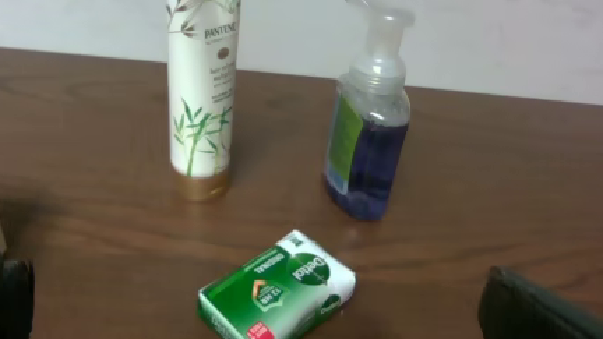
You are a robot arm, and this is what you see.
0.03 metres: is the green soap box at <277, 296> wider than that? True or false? true
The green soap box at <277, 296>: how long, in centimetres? 8.6 centimetres
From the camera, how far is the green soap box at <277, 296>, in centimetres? 26.5 centimetres
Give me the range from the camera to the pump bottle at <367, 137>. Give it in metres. 0.335 metres
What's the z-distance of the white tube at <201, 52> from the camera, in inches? 12.3 inches
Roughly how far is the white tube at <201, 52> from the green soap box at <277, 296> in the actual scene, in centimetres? 16.7 centimetres
